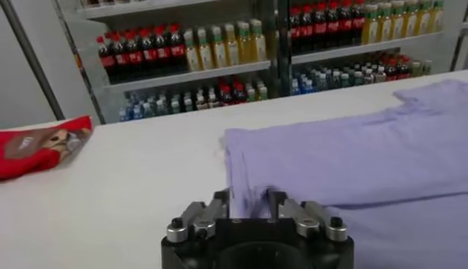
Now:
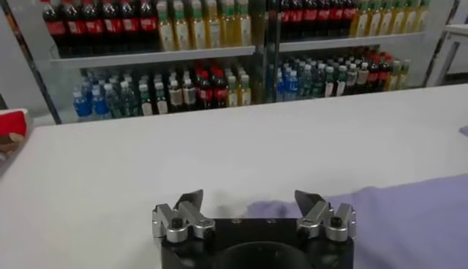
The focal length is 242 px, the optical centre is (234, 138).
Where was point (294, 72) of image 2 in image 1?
[309, 81]
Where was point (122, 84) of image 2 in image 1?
[158, 102]
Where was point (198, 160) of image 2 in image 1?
[202, 137]
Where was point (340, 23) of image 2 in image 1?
[350, 32]
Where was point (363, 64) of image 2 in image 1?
[380, 68]
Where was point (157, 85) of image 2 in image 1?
[186, 101]
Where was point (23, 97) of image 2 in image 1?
hidden
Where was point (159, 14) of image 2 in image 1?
[186, 42]
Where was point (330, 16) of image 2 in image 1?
[340, 27]
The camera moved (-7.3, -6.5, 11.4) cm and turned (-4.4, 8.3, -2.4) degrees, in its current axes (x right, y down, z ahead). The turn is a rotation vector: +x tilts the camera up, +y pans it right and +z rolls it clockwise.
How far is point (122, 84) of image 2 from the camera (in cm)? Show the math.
In image 1: (158, 102)
Lens distortion: small
Without the rotation = (158, 102) rotated by (4.4, -8.3, 2.4) degrees = (118, 76)
Shift in y = 76 - 84 = -8 px, too small to triangulate
Depth by eye ≈ 111.6 cm
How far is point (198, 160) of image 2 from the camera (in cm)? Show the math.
In image 1: (202, 137)
Lens distortion: small
Without the rotation = (202, 137) rotated by (4.4, -8.3, 2.4) degrees = (166, 116)
Shift in y = 116 - 160 = -44 px
Pixels from centre = 116 - 138 = -22 px
Depth = (focal length · move down - pixels from centre · move ahead) / shift = (242 · (-6.5) - (-22) · 11.4) / (-44) = (-1573 - (-250.8)) / (-44) = -1322.2 / (-44) = 30.1 cm
